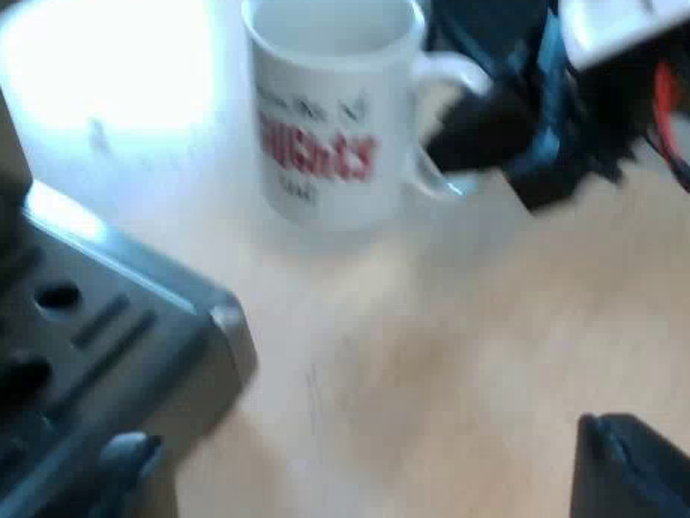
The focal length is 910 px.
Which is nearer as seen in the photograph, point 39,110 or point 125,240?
point 125,240

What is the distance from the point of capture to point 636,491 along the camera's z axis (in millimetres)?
96

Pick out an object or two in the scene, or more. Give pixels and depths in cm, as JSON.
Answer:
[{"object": "mug", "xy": [327, 102], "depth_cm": 40.2}, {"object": "espresso machine", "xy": [155, 314], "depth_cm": 39.2}, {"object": "light wooden table", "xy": [455, 388], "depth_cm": 45.6}]

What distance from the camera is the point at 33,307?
1.275 feet

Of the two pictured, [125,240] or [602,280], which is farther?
[602,280]

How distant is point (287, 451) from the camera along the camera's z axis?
42.0 cm

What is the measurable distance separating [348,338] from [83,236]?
0.142 meters

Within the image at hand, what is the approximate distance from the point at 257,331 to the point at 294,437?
6.6cm

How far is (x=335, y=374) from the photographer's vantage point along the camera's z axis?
0.454 metres

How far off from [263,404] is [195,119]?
219mm

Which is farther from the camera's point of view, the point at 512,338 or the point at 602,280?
the point at 602,280

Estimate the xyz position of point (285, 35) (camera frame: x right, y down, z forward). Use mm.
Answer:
(-29, -109, 448)

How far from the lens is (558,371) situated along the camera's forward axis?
47.1 centimetres

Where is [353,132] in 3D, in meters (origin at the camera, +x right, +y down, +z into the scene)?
(0.004, -0.057, 0.417)

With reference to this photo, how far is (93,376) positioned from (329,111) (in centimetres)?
15.2

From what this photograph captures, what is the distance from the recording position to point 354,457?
0.422 meters

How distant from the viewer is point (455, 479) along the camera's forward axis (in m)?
0.420

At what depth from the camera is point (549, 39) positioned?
1.183ft
